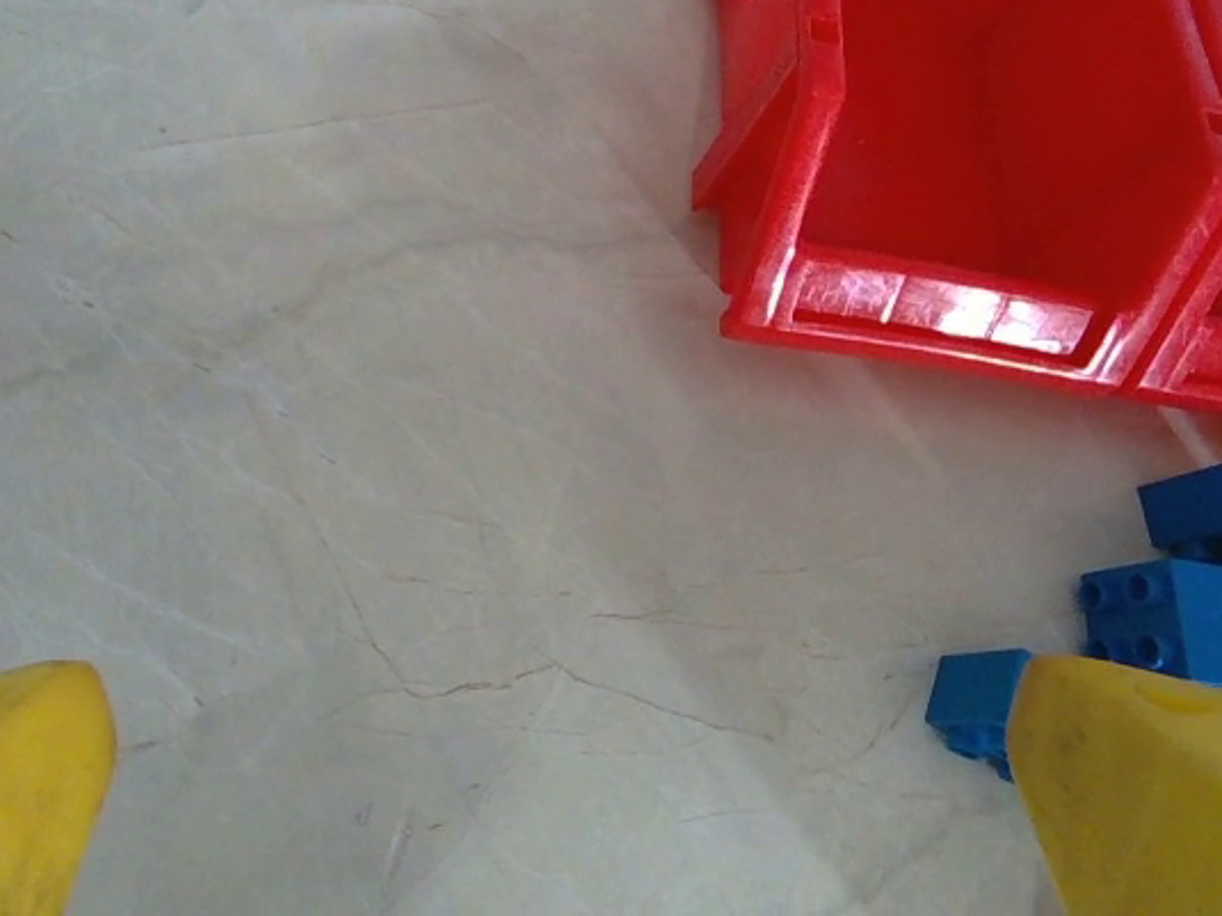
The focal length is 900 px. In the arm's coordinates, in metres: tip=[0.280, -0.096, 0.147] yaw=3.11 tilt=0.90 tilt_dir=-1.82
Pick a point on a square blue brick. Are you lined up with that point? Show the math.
Square blue brick: at (971, 693)
Where the gripper would land if lowered vertically: (410, 740)
Error right in the image ≈ 0.139 m
Error up in the image ≈ 0.009 m
Image right, in the arm's axes = (cos(yaw), sin(yaw)) = (cos(3.11), sin(3.11)) = (-1.000, 0.032)
Image up, in the arm's axes = (-sin(yaw), cos(yaw)) = (-0.032, -1.000)
Move = error right × image right + error up × image up = 0.139 × (-1.000, 0.032) + 0.009 × (-0.032, -1.000) = (-0.139, -0.005) m
Goal = tip + move = (0.280, -0.096) + (-0.139, -0.005) = (0.141, -0.101) m
Distance to move = √((-0.139)² + (-0.005)²) = 0.139 m
Lined up (within 0.02 m)? 0.139 ≥ 0.02, so no
